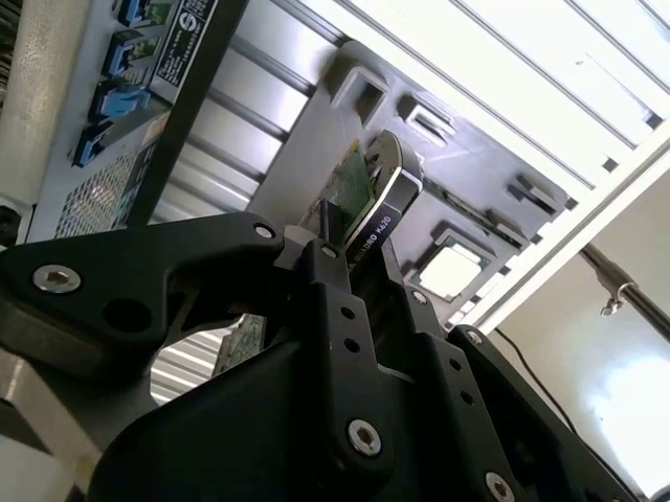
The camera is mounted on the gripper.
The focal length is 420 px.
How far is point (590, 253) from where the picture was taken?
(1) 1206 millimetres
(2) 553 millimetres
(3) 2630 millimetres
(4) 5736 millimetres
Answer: 2
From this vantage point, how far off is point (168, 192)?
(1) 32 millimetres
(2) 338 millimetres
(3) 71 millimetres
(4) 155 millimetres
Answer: 2
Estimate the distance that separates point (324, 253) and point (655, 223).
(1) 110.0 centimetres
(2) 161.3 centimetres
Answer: 2
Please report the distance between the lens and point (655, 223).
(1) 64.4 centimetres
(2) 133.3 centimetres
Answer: 2
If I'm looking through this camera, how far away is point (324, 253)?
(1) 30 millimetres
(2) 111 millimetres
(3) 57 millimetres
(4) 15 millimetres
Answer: 2
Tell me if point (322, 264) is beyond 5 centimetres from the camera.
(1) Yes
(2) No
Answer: 1
